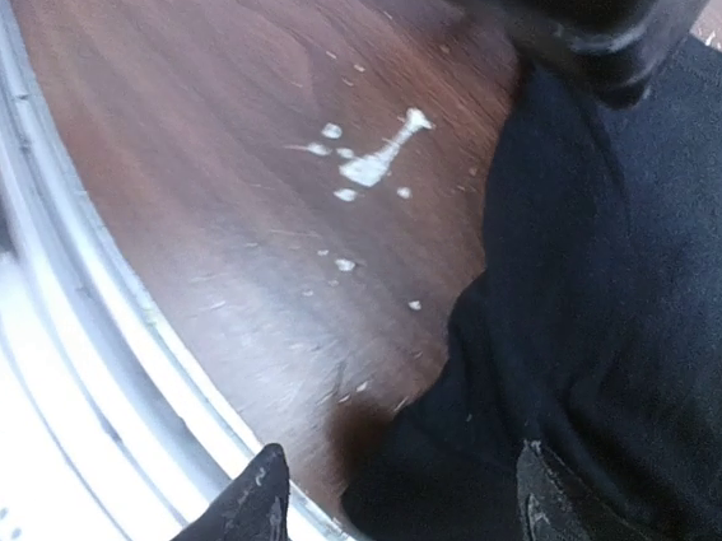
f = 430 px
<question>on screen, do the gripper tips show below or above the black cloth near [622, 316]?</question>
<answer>Below</answer>
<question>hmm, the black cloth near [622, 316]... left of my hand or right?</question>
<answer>Right</answer>
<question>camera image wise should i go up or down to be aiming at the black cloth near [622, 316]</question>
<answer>Up</answer>
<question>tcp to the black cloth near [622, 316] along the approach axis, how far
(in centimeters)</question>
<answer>About 4.0 cm</answer>
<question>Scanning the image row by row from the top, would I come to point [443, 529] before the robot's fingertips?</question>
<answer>No</answer>
